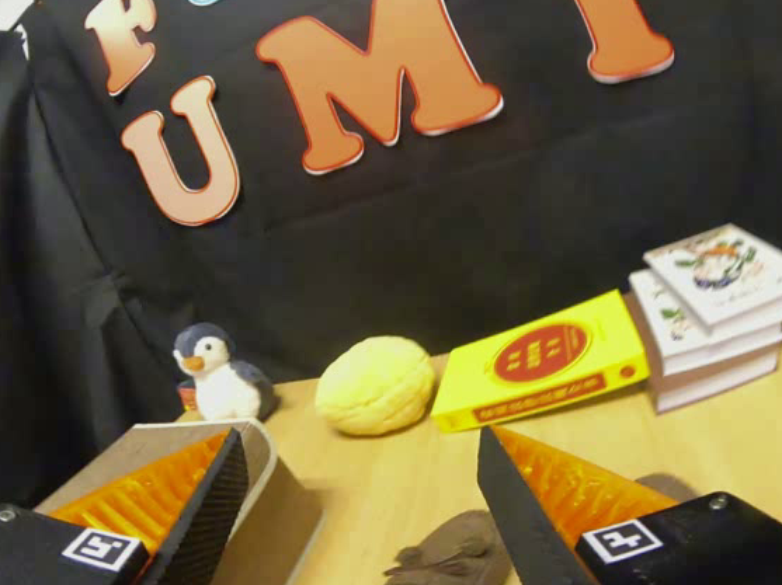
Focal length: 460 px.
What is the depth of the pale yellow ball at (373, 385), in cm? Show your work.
Real span ≈ 15.3 cm
Opposite edges: (317, 385), (433, 385)
Span in pixels = 433 − 317 = 116 px
Depth = focal length × real span / span in pixels = 460 × 15.3 / 116 = 60.7 cm
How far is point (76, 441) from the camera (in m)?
0.896
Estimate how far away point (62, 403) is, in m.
0.911
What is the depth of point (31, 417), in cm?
80.1
